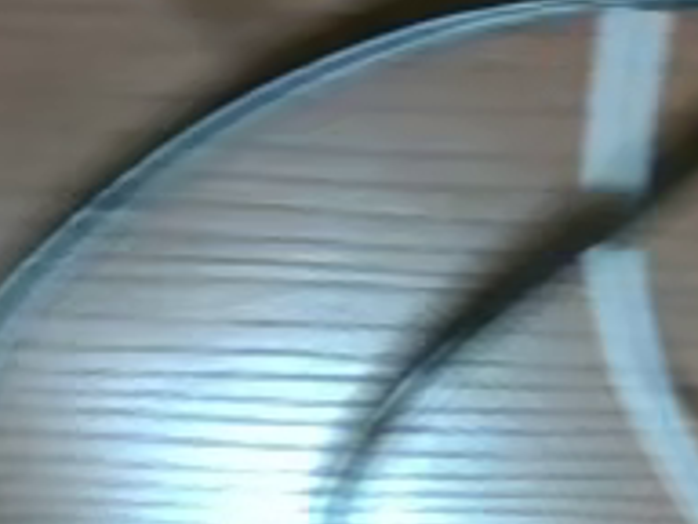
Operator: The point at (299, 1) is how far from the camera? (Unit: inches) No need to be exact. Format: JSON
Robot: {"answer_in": 6}
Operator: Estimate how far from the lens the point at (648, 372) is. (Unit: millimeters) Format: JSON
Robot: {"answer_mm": 165}
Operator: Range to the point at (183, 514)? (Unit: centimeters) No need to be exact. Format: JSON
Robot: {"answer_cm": 17}
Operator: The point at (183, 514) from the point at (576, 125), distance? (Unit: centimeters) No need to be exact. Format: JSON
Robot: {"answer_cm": 8}
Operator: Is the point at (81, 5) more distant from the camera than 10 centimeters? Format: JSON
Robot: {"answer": true}
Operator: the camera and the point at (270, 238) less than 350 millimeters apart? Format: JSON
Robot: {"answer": true}
